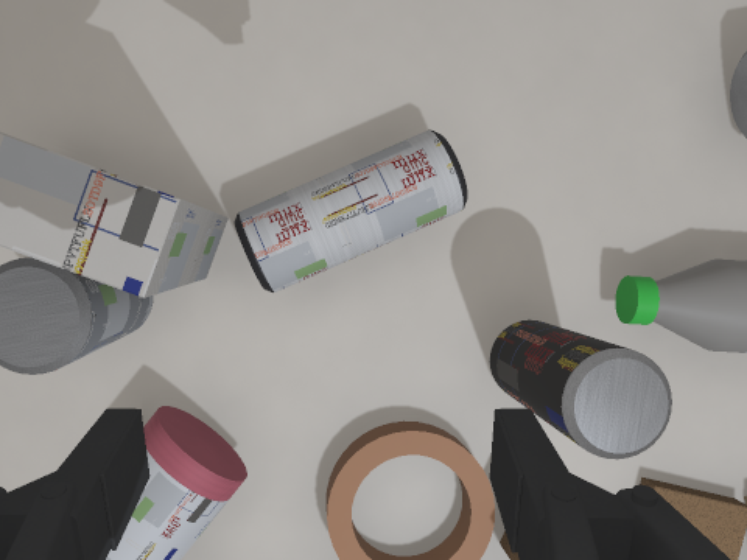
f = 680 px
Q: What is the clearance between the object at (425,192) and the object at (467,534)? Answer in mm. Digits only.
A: 109
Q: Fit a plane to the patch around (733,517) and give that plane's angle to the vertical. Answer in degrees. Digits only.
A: 90
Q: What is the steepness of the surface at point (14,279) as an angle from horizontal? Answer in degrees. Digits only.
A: 0
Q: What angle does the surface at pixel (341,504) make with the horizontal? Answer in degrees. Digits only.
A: 0
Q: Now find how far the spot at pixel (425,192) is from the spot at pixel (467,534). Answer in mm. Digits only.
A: 217
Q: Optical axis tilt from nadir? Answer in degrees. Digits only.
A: 6
